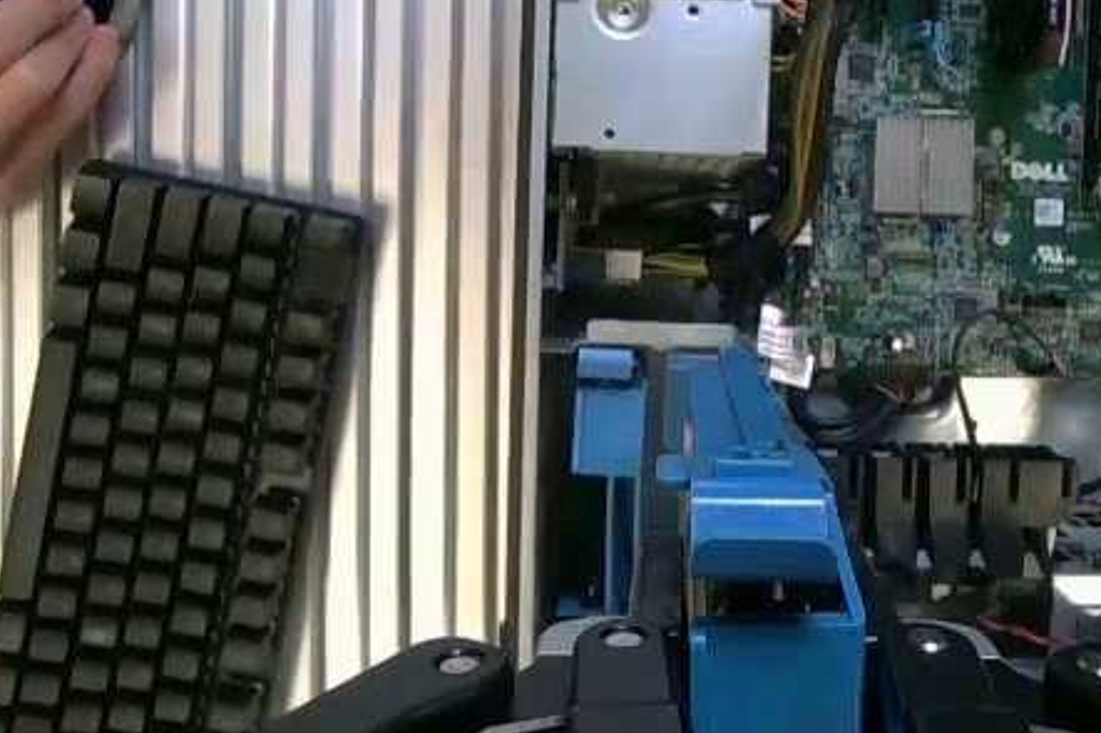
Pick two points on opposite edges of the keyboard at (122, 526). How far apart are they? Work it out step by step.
True size ≈ 12.1 cm
Edge pixels: (14, 505), (297, 562)
Size in the image = √((297 - 14)² + (562 - 505)²) = 289 px
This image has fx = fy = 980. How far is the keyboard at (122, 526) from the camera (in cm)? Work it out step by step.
Depth = focal length · true size / size in the image = 980 · 12.1 / 289 = 41.0 cm
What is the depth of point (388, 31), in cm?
45.0
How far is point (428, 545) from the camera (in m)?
0.461
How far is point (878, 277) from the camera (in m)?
0.438
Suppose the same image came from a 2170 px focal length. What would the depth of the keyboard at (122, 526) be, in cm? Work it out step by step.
Depth = focal length · true size / size in the image = 2170 · 12.1 / 289 = 90.9 cm
